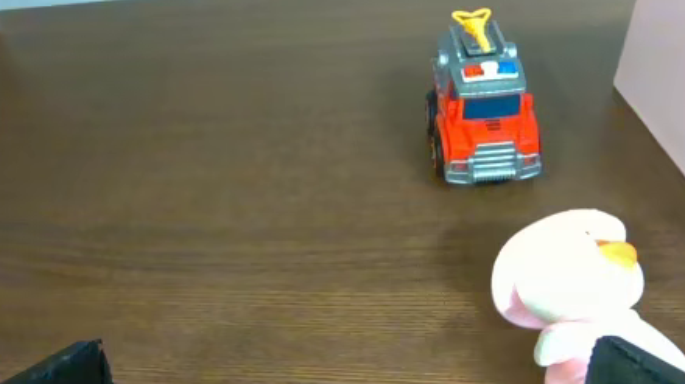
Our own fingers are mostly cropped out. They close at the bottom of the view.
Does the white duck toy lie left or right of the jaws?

Right, judging by the image.

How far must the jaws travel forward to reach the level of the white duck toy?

That'd be 10.6 cm.

